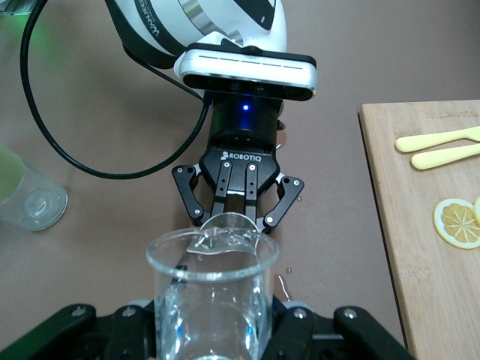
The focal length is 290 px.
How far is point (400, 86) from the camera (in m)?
0.447
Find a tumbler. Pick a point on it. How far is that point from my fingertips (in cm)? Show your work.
Where the fingertips would meet: at (222, 286), depth ≈ 16.4 cm
Tumbler: at (212, 299), depth ≈ 11.5 cm
Forward = object depth - fingertip depth = 11.5 - 16.4 = -4.9 cm
Right of the fingertips ≈ -0.1 cm
Down from the fingertips ≈ -1.3 cm
Total distance = √(forward² + right² + down²) = √((-4.9)² + (-0.1)² + (-1.3)²) = 5.1 cm
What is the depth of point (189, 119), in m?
0.447
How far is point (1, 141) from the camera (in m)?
0.453
